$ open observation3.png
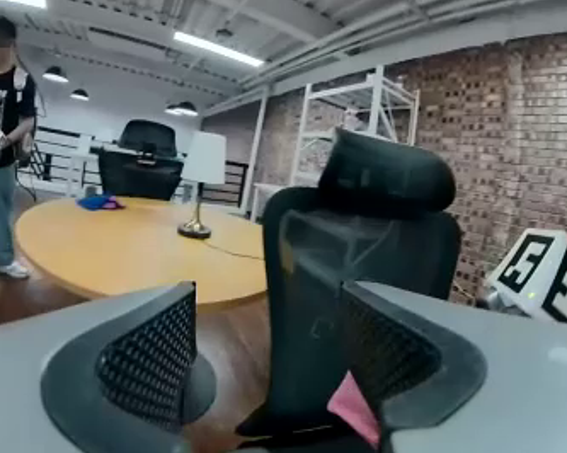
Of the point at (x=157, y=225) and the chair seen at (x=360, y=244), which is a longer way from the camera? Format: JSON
{"estimate": "point at (x=157, y=225)"}
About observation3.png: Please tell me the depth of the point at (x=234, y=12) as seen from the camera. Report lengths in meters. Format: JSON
{"estimate_m": 2.05}
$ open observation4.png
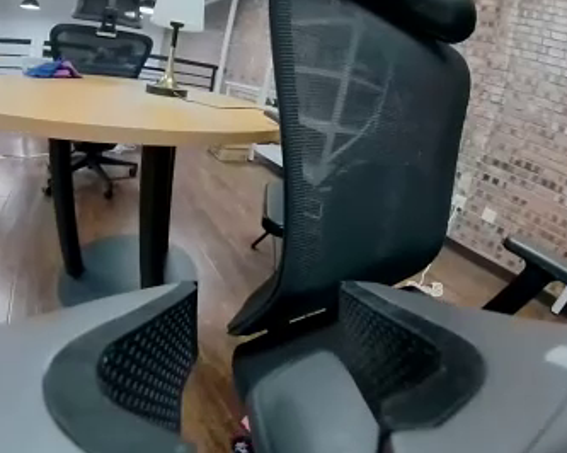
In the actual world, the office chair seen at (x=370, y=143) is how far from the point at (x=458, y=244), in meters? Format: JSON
{"estimate_m": 1.88}
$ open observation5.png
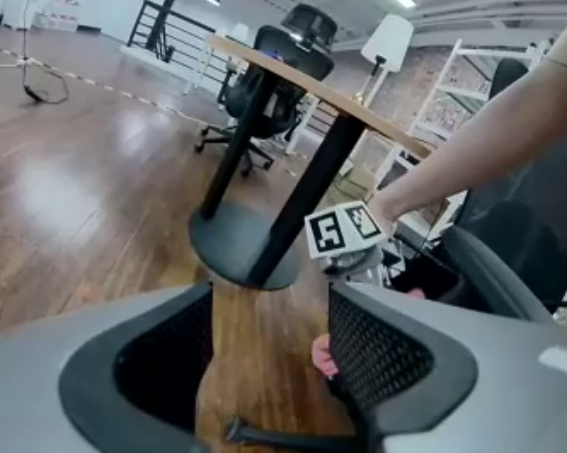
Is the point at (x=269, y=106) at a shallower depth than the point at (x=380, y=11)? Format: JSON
{"estimate": true}
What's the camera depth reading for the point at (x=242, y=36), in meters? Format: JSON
{"estimate_m": 2.69}
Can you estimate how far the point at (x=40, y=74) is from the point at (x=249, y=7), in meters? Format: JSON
{"estimate_m": 4.42}
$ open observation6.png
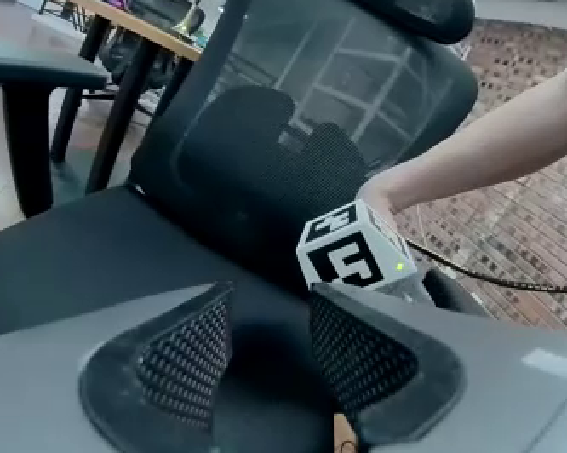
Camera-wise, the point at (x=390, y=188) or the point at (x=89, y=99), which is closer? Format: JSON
{"estimate": "point at (x=390, y=188)"}
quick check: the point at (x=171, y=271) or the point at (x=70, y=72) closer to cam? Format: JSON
{"estimate": "point at (x=70, y=72)"}
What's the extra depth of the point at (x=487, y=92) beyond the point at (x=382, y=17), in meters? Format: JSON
{"estimate_m": 1.12}
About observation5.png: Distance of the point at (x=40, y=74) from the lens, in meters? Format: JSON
{"estimate_m": 1.24}
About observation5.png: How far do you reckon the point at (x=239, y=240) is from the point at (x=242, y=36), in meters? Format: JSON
{"estimate_m": 2.95}
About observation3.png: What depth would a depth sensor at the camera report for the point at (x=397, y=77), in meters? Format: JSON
{"estimate_m": 2.13}
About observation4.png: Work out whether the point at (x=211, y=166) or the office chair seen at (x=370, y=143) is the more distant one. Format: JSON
{"estimate": "point at (x=211, y=166)"}
